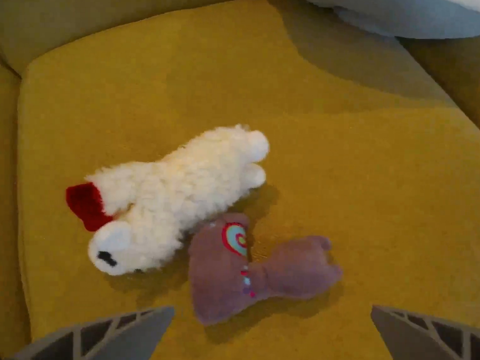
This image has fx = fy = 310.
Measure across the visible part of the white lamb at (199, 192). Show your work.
Physical size ≈ 14.4 cm
Edges: (94, 230), (263, 170)
Apparent size = √((263 - 94)² + (230 - 170)²) = 179 px
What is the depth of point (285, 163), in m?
0.31
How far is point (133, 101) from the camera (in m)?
0.34
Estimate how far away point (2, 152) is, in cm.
34.7
